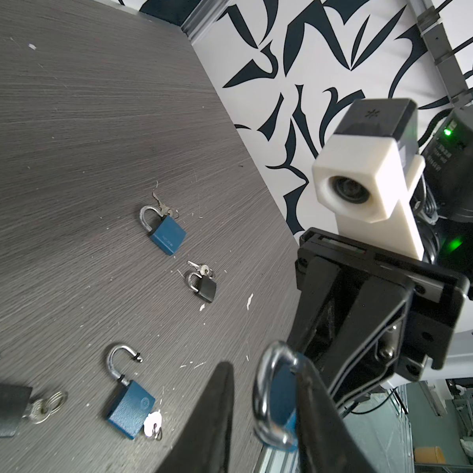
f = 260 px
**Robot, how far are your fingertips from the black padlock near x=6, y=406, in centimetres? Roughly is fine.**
24cm

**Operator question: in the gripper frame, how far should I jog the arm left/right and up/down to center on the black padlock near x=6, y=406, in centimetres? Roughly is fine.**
left 19cm; down 12cm

